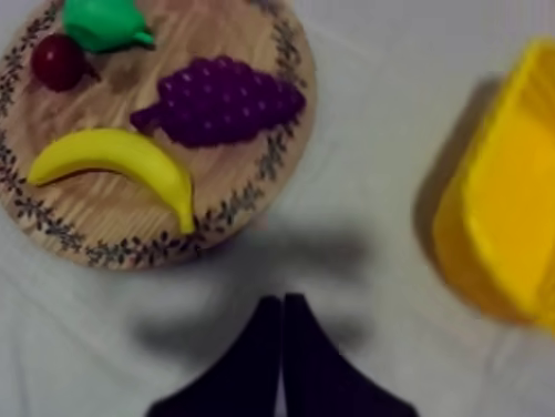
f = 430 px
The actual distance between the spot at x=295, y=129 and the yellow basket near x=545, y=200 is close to 25.4 centimetres.
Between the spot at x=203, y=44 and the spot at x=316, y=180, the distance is 15.8 centimetres.
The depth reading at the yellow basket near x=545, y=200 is 36.2 centimetres.
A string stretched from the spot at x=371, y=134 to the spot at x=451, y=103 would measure 9.2 centimetres.
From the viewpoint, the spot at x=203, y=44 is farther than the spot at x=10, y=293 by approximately 5.7 centimetres.
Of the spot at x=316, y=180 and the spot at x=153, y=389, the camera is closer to the spot at x=153, y=389.
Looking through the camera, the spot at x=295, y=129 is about 34.0 centimetres away.
